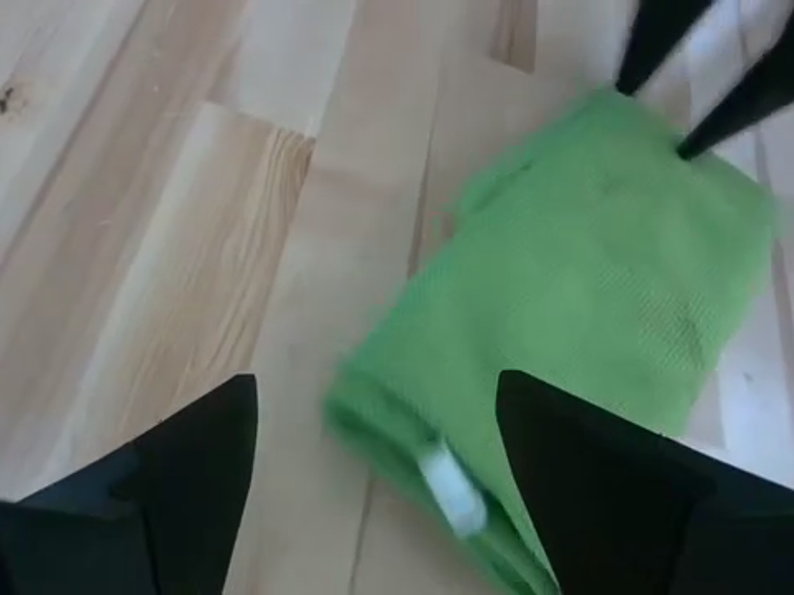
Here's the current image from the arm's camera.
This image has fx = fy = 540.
Query: From the wrist camera, does the soft light green microfiber towel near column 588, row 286 show up left or right of the gripper?
Result: Right
Query: Say whether the arm needs to shift left or right to align with the small white tag.
Result: Right
Query: remaining fingertip advance to the soft light green microfiber towel? (Unit: m)
Result: 0.086 m
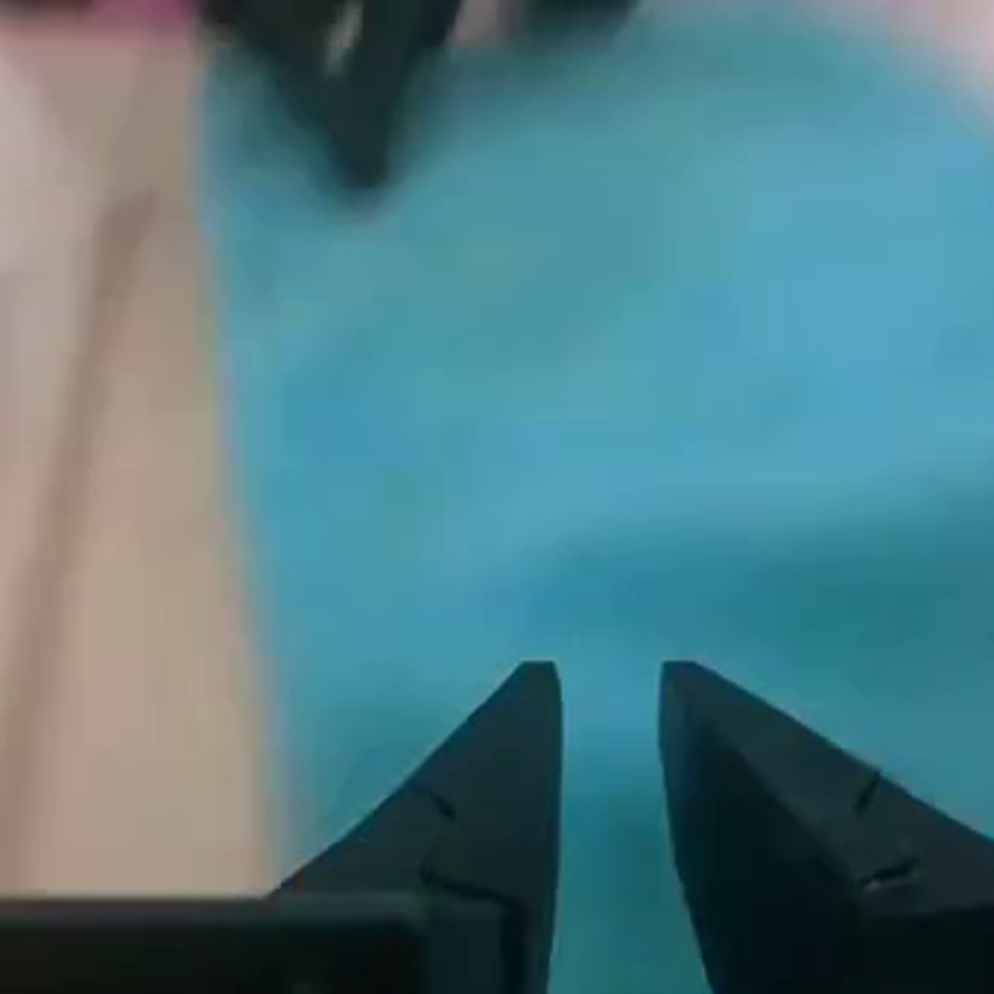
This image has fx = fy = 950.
Query: From the wrist camera, does the turquoise towel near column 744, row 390 show up left or right of the gripper?
Result: Right
Query: remaining fingertip advance to the turquoise towel? (Unit: m)
Result: 0.086 m
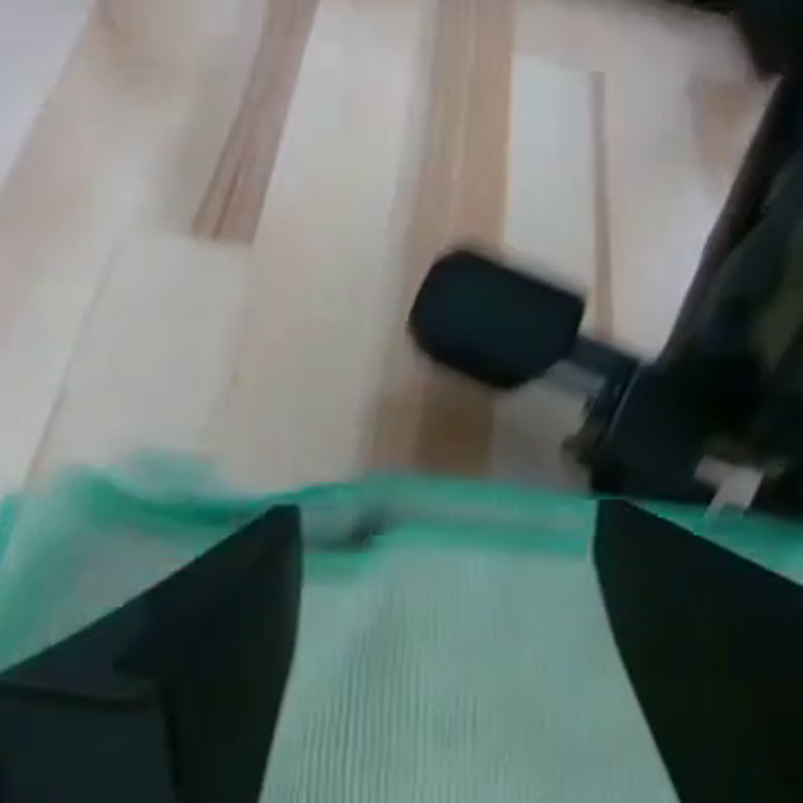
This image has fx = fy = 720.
Query: From the wrist camera, does the soft light green microfiber towel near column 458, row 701 show up left or right of the gripper?
Result: Right
Query: remaining fingertip advance to the soft light green microfiber towel? (Unit: m)
Result: 0.058 m
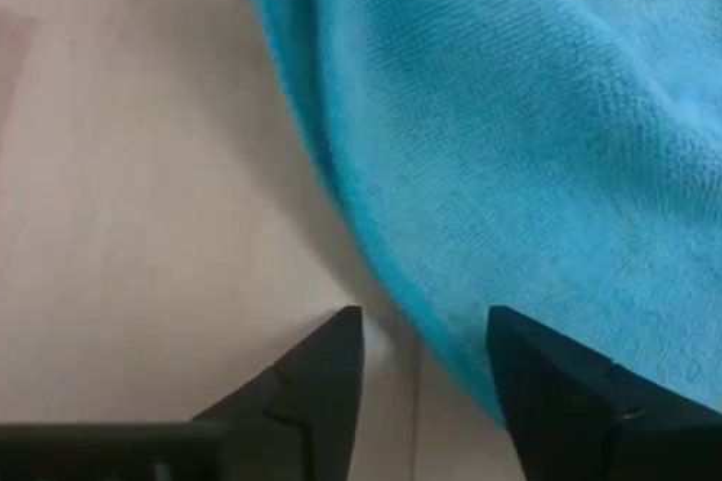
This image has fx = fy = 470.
Query: From the wrist camera, does the turquoise towel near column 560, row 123 show up left or right of the gripper?
Result: Right
Query: remaining fingertip advance to the turquoise towel? (Unit: m)
Result: 0.034 m
